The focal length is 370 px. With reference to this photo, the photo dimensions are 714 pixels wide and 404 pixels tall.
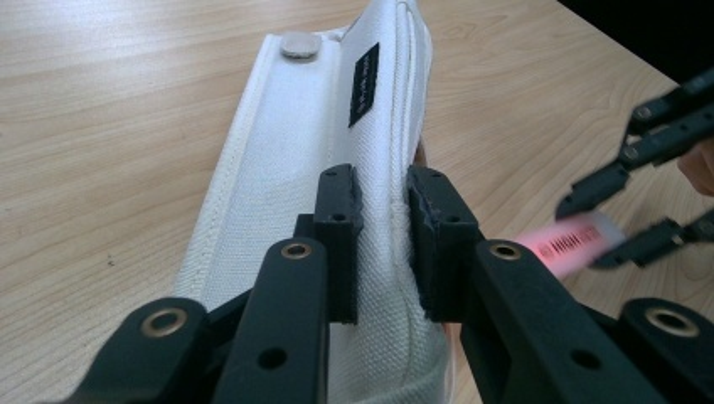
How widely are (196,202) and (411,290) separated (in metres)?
0.133

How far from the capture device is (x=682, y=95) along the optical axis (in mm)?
180

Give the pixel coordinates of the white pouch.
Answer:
(320, 169)

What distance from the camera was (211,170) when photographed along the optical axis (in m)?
0.196

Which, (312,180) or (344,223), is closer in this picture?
(344,223)

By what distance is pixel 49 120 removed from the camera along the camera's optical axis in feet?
0.612

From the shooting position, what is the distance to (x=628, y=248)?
6.80 inches

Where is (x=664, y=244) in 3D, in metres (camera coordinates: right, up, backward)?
(0.143, -0.020, -0.169)

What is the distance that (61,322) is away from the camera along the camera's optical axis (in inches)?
5.51

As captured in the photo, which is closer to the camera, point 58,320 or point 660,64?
point 58,320

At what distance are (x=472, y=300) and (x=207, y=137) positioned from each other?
18.0 cm

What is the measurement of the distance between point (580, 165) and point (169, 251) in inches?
11.88

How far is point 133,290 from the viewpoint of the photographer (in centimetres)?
15.3

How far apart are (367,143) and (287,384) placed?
0.093 meters

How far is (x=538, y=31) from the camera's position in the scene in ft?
1.407

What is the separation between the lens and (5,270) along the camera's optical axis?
145 mm

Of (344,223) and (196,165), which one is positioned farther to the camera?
(196,165)

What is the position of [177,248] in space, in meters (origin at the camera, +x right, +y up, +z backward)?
(-0.083, -0.021, -0.168)
